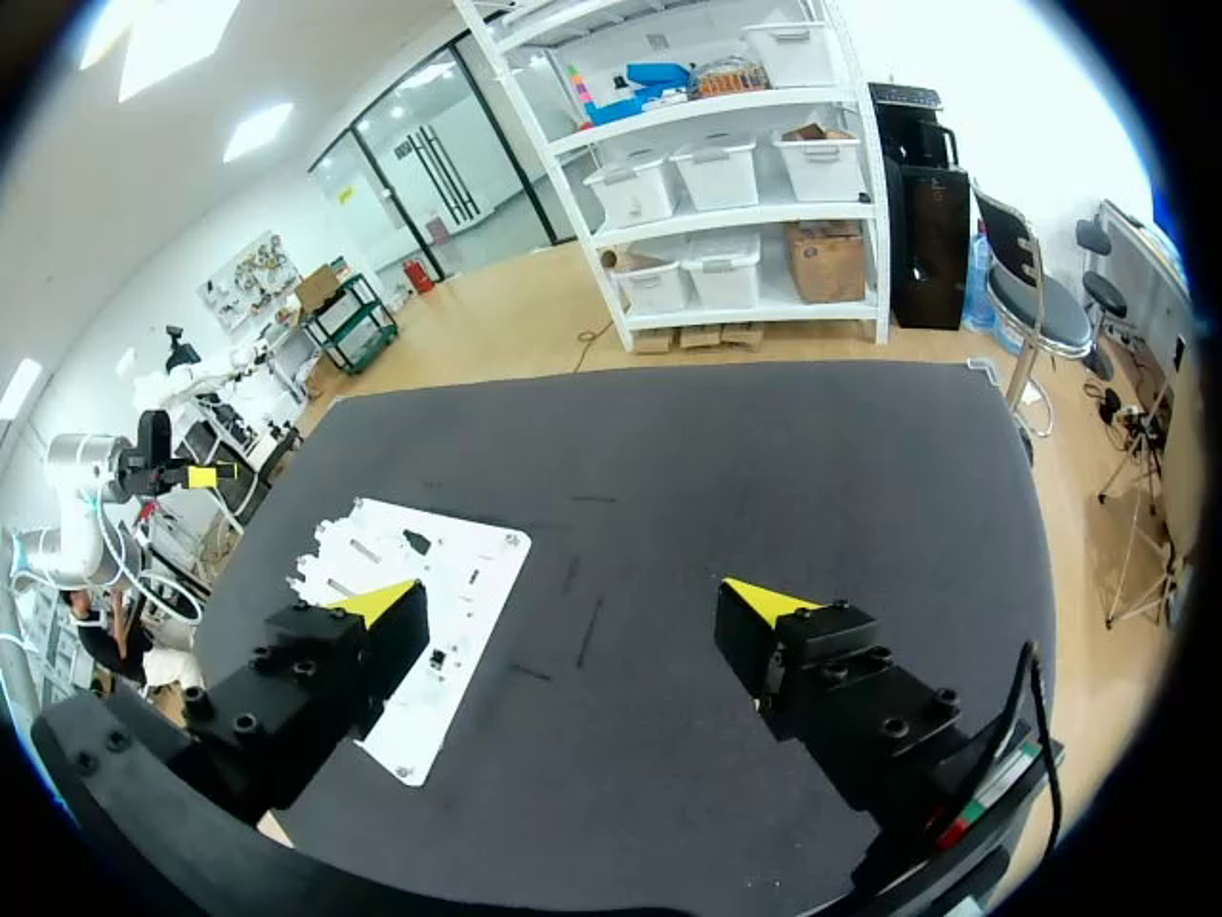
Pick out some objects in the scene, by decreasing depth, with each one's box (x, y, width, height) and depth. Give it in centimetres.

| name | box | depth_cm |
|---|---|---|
| cardboard box | [294, 266, 46, 49] | 257.6 |
| cardboard box | [634, 329, 40, 24] | 161.7 |
| cardboard box | [680, 325, 42, 25] | 153.9 |
| white plastic bin | [611, 246, 80, 69] | 144.1 |
| cardboard box | [722, 323, 42, 27] | 139.7 |
| white metal shelf | [626, 258, 250, 73] | 130.5 |
| white plastic bin | [682, 231, 78, 78] | 124.6 |
| white plastic bin | [584, 149, 90, 80] | 114.6 |
| cardboard box | [785, 220, 80, 84] | 109.2 |
| white metal shelf | [592, 178, 284, 70] | 101.2 |
| white plastic bin | [670, 132, 88, 78] | 100.7 |
| white plastic bin | [771, 132, 94, 71] | 85.3 |

